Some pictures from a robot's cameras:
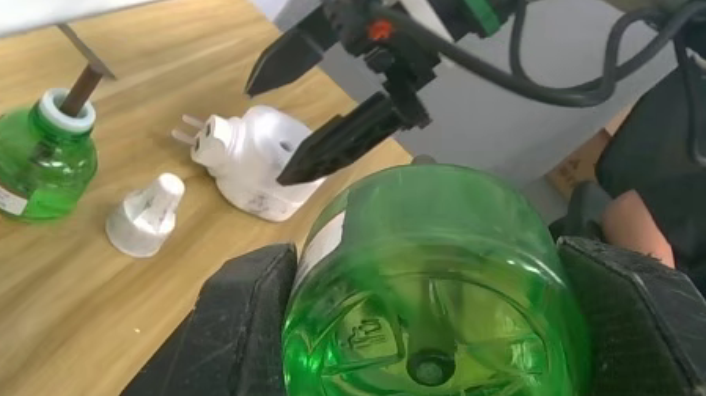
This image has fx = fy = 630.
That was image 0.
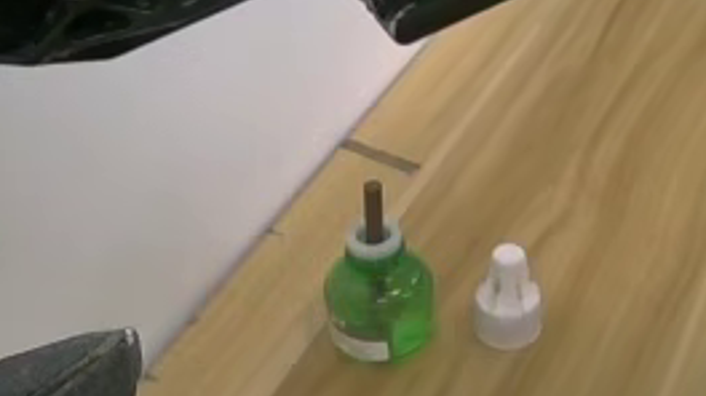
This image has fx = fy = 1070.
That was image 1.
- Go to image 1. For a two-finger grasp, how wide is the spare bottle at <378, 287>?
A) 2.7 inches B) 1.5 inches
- B) 1.5 inches
